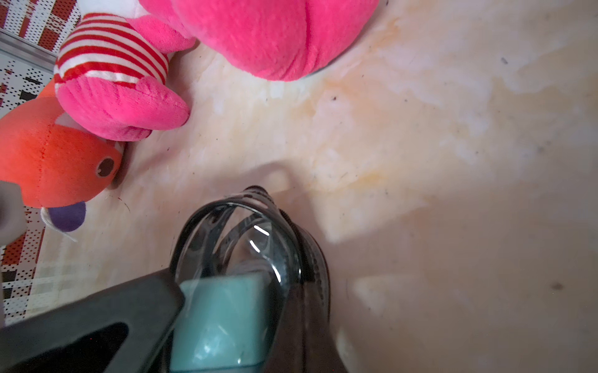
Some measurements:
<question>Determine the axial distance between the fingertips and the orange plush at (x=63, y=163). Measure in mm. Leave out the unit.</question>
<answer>122</answer>
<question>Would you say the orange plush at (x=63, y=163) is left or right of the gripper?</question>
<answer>left</answer>
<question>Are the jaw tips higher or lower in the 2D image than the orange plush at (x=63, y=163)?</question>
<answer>lower</answer>
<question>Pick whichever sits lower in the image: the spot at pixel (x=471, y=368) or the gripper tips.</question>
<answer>the spot at pixel (x=471, y=368)</answer>
